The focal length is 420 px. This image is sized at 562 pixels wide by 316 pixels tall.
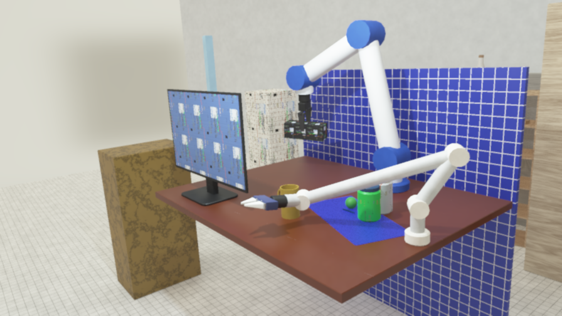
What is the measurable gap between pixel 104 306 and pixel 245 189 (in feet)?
4.172

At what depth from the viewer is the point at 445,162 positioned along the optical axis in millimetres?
1172

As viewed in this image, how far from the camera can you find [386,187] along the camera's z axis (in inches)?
56.68

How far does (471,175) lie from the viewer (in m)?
1.639

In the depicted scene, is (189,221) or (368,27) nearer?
(368,27)

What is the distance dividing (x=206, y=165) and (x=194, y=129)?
0.534ft

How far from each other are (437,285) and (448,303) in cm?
8.2

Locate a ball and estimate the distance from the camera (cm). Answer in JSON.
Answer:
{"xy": [351, 202], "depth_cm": 151.8}

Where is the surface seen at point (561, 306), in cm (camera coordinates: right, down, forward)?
(135.6, 71.8, 203.4)

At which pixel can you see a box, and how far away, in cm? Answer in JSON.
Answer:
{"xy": [309, 131], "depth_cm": 196.7}

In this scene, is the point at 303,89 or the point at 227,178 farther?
the point at 303,89

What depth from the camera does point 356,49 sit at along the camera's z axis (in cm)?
170.0

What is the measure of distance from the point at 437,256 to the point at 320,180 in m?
0.607

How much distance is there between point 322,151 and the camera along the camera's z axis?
2285 millimetres

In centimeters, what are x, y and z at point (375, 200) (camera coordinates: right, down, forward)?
(31.1, 14.0, 138.6)

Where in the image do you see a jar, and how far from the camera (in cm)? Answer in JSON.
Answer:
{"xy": [369, 204], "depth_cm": 138.7}

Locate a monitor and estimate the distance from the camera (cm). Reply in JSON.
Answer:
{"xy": [209, 142], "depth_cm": 167.9}

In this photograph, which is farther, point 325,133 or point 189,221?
point 189,221

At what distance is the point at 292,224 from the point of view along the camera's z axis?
1.432 metres

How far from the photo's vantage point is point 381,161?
1.690 metres

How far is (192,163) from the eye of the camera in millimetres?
1835
